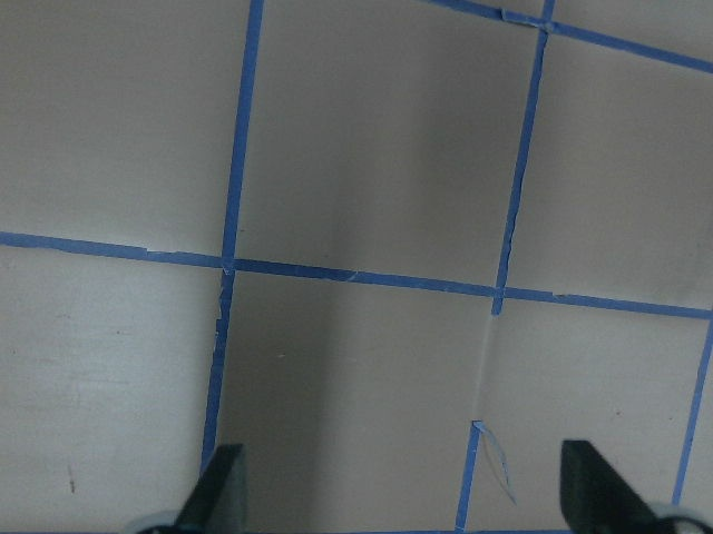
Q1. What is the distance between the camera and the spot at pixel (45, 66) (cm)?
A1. 37.5

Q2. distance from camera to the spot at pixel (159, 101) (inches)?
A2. 15.5

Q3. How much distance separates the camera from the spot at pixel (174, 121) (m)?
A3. 0.398

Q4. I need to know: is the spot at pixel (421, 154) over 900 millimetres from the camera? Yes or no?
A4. no

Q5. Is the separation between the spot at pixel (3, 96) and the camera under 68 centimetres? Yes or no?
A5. yes

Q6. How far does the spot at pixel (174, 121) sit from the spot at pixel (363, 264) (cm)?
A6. 18.8

